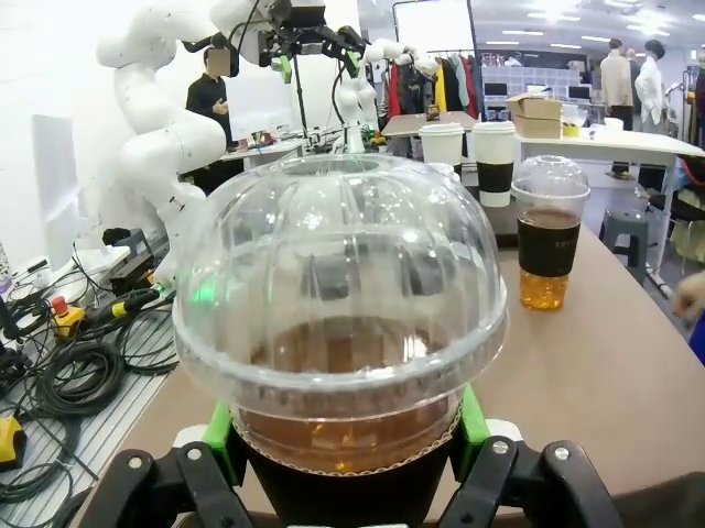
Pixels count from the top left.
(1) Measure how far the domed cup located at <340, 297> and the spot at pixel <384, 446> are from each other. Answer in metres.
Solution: 0.04 m.
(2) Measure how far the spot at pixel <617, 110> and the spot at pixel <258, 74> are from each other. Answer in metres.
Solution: 3.98 m.
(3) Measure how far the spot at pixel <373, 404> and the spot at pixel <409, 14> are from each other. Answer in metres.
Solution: 5.01 m.
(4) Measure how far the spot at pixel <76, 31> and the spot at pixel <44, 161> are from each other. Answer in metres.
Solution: 2.25 m.
